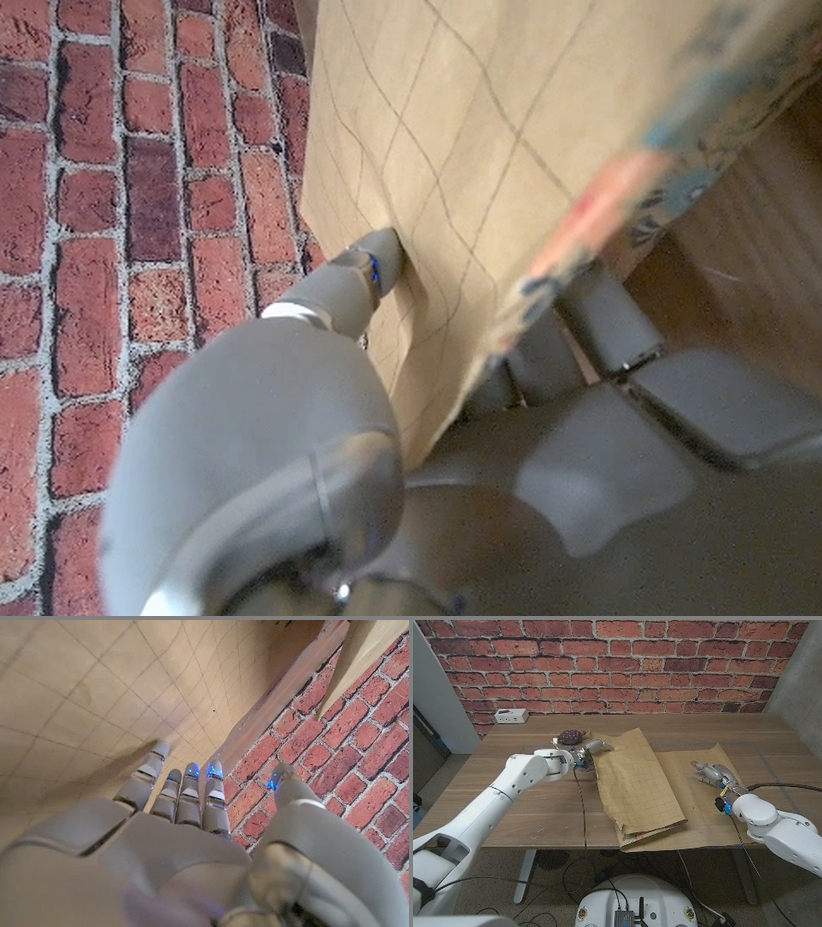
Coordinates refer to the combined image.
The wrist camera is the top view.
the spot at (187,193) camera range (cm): 55.1
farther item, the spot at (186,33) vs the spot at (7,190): spot at (186,33)
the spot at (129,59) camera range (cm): 59.9
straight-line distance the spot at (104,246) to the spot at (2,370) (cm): 15.2
